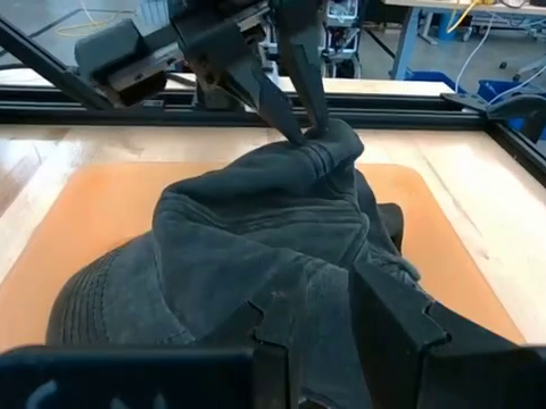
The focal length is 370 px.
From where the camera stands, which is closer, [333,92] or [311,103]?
[311,103]

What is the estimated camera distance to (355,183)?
0.721 feet

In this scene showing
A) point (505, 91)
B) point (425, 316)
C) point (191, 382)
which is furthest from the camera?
point (505, 91)

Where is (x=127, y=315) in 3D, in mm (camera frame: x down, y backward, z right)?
(53, -179, -69)

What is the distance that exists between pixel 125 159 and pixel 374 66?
3.051 m

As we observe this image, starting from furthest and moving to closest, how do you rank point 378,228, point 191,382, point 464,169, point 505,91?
point 505,91
point 464,169
point 378,228
point 191,382

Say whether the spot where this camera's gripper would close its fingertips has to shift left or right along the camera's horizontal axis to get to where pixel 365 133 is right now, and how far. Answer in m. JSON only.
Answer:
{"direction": "right", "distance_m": 0.103}

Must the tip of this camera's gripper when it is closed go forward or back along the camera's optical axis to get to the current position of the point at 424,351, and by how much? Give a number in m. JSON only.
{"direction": "back", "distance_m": 0.050}

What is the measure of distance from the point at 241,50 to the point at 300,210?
0.293 ft

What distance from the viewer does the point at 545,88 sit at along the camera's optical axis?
2671 millimetres

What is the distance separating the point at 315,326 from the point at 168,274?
7.3 centimetres

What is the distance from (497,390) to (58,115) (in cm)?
50.7

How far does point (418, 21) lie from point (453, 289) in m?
2.274

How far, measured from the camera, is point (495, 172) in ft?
1.346

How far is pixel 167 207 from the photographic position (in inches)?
6.96

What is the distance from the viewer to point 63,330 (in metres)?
0.186

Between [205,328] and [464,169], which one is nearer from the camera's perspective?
[205,328]

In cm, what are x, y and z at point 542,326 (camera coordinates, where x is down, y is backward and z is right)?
(8.7, -25.0, 19.1)

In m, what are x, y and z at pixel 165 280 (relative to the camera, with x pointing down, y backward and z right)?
(0.034, -0.169, -0.048)

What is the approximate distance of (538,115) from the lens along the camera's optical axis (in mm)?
481

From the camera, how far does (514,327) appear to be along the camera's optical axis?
24.8 cm

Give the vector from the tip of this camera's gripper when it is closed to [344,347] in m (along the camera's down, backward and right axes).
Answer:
(0.031, -0.020, 0.009)

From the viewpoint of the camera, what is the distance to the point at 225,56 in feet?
0.630

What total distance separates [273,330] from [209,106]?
0.419 metres

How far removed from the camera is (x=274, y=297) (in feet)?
0.254

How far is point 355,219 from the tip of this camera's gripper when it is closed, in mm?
98

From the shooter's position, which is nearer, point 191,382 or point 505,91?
point 191,382
